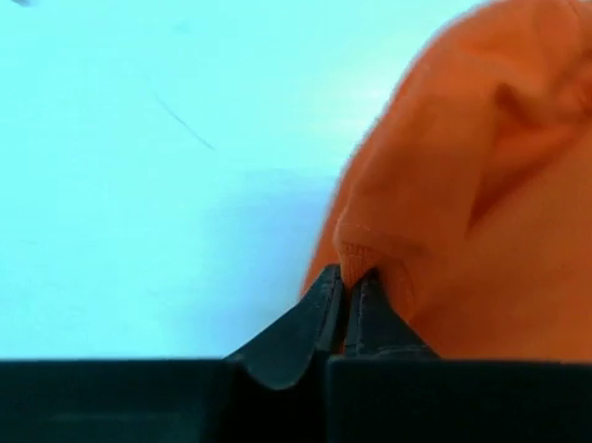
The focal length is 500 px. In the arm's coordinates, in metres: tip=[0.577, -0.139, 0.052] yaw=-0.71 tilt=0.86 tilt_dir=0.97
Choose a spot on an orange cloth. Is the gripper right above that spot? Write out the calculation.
Orange cloth: at (559, 192)
Where the gripper would land: (367, 265)
Error right in the picture ≈ 0.063 m
Error up in the picture ≈ 0.026 m
Picture right, in the arm's axes = (cos(yaw), sin(yaw)) = (cos(-0.71), sin(-0.71)) = (0.758, -0.652)
Picture up, in the arm's axes = (-sin(yaw), cos(yaw)) = (0.652, 0.758)
Move = error right · picture right + error up · picture up = 0.063 · (0.758, -0.652) + 0.026 · (0.652, 0.758) = (0.065, -0.021) m
New position = tip + move = (0.577, -0.139) + (0.065, -0.021) = (0.642, -0.160) m
Length of the move = √(0.065² + (-0.021)²) = 0.068 m
Lined up (within 0.02 m)? 0.068 ≥ 0.02, so no
